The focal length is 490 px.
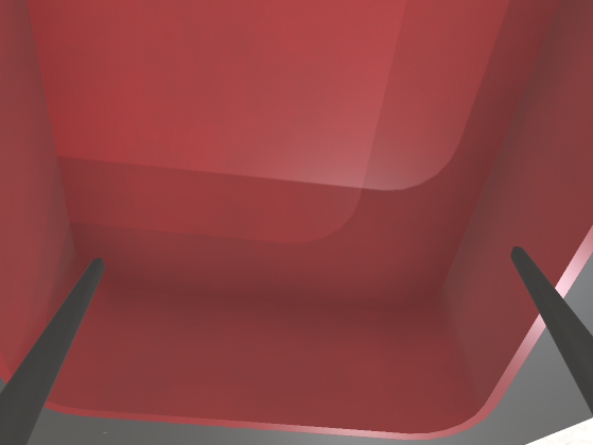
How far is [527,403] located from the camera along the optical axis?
0.344 meters

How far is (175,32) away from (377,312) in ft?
0.598

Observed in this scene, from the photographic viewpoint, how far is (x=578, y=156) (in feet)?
0.537

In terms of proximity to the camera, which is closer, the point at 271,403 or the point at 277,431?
the point at 271,403

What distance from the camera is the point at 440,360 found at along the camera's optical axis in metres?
0.249

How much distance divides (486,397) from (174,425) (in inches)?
9.49

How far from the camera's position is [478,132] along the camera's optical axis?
8.51 inches

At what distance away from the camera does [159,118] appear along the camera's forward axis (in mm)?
213

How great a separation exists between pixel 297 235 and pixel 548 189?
118 millimetres

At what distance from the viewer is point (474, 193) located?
0.773 feet

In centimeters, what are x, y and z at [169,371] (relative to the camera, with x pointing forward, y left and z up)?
(23.7, 6.1, -7.1)

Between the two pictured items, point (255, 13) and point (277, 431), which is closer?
point (255, 13)

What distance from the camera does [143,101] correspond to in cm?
20.8

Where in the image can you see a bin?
[285, 177]

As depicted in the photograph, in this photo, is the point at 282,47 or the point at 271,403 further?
the point at 271,403

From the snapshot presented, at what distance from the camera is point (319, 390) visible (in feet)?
0.783

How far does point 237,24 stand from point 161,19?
29 millimetres

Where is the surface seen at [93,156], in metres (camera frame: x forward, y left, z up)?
(0.225, 0.093, 0.030)
